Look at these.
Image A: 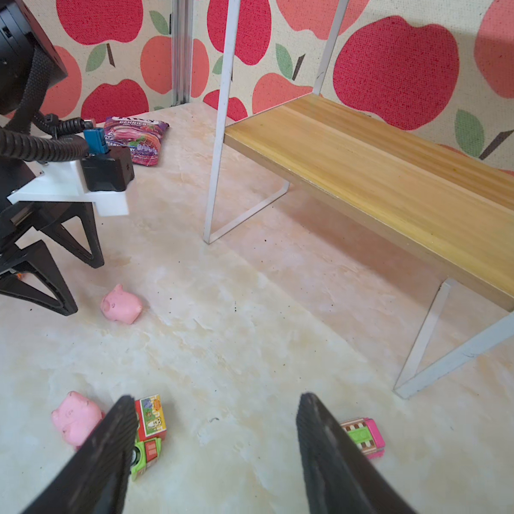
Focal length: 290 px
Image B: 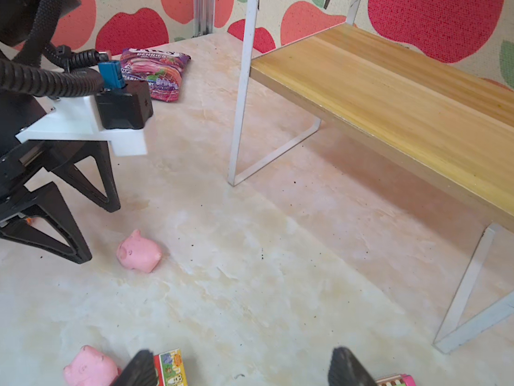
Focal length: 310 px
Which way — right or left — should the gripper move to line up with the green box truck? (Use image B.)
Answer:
Left
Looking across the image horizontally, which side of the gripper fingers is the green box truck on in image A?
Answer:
Left
